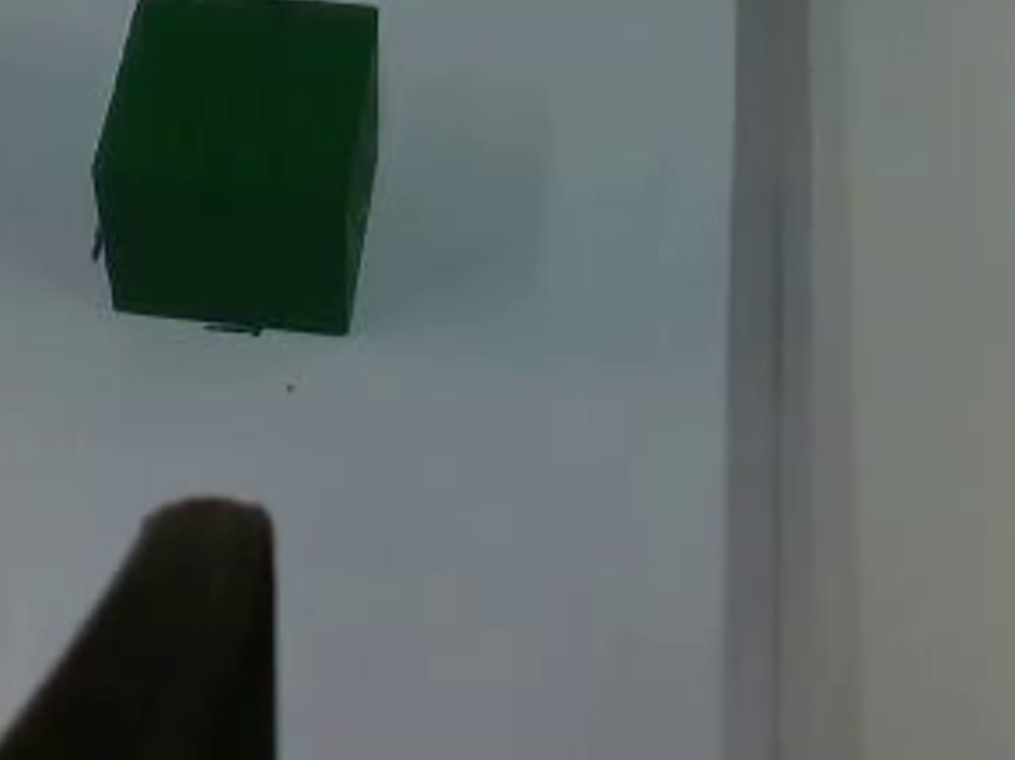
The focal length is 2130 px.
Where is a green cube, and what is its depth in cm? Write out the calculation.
Location: (236, 166)
Edge pixels: (100, 148), (372, 173)
Apparent size = sqrt((372 - 100)**2 + (173 - 148)**2) = 273 px
True size ~ 5.1 cm
Distance = focal length * true size / apparent size = 2130 * 5.1 / 273 = 39.8 cm
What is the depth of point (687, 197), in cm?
45.0
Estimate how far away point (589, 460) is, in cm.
40.8
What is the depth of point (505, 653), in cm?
38.2
